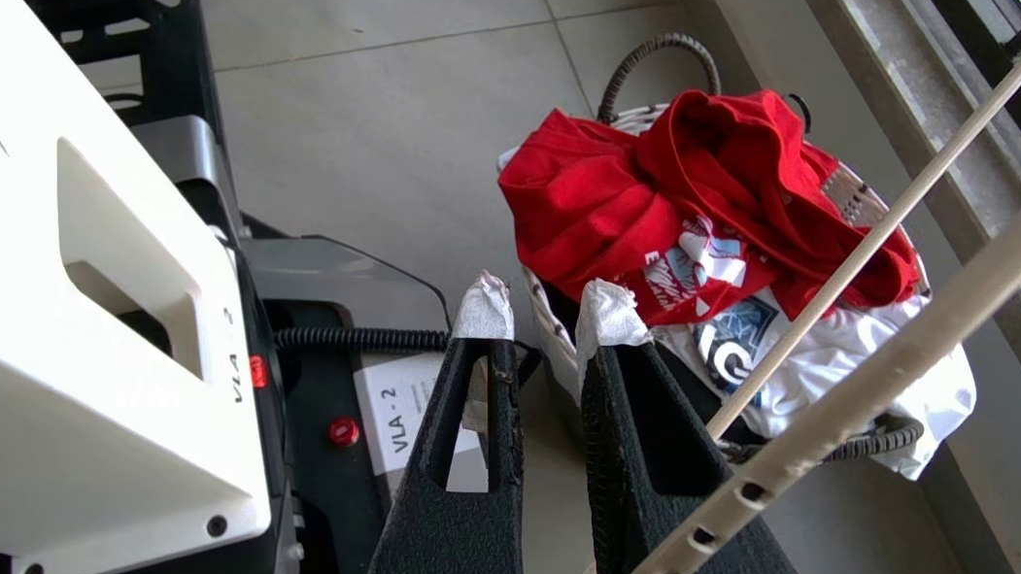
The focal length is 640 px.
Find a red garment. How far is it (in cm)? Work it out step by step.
Position in the image: (716, 179)
Edges: (513, 215), (829, 200)
Span in the image = sqrt((829 - 513)**2 + (215 - 200)**2) = 316 px
Actual span ~ 26.9 cm
Distance from the camera = focal length * actual span / span in the image = 640 * 26.9 / 316 = 54.5 cm
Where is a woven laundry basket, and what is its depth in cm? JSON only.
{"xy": [561, 349], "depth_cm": 54.4}
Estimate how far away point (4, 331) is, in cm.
18.3
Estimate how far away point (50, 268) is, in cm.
21.3
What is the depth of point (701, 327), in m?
0.544
